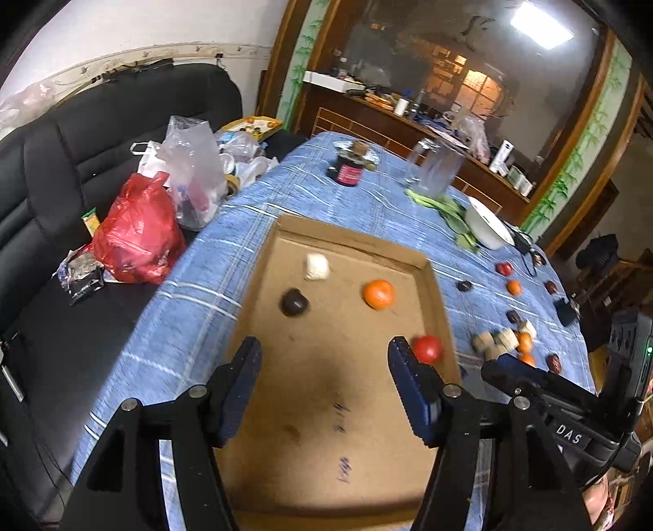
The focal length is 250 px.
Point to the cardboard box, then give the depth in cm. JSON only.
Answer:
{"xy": [347, 409], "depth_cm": 19.4}

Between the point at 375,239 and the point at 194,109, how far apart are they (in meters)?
0.994

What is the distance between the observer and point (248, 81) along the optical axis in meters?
1.133

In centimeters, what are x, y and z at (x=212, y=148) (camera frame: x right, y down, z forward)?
(-32.4, -36.0, 60.0)

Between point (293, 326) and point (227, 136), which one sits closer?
point (293, 326)

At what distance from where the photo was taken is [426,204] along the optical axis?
0.503m

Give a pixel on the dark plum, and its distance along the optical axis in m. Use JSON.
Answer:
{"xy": [294, 302], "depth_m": 0.227}

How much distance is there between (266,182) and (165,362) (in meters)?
0.295

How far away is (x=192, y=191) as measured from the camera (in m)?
0.583

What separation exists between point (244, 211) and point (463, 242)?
412 mm

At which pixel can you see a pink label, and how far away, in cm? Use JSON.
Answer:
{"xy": [350, 170], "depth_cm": 42.9}

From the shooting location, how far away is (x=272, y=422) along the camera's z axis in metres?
0.170

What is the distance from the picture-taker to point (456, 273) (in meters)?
0.377

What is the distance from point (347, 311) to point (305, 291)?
48 millimetres

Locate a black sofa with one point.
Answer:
(53, 163)

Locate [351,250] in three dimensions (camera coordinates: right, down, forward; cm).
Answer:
(3.3, -3.1, 31.8)

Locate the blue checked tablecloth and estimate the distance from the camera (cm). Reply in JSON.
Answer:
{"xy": [347, 204], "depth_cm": 38.2}

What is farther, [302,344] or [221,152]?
[221,152]

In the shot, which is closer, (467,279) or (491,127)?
(467,279)

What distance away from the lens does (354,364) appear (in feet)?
0.736

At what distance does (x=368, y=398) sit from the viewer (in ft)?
0.675

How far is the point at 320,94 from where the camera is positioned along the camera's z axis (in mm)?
986

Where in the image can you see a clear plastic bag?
(192,180)
